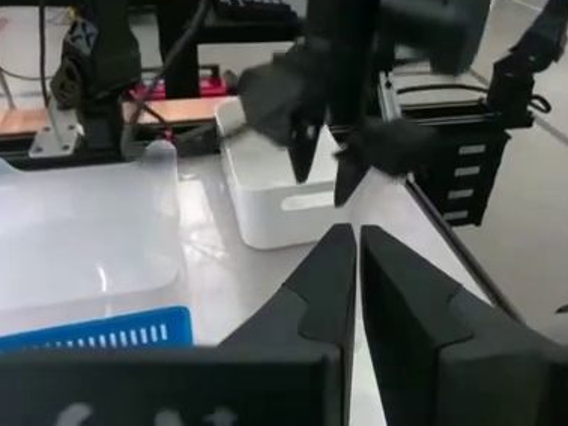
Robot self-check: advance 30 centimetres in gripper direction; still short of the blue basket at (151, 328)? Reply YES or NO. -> NO.
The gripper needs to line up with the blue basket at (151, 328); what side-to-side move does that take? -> 129 millimetres to the left.
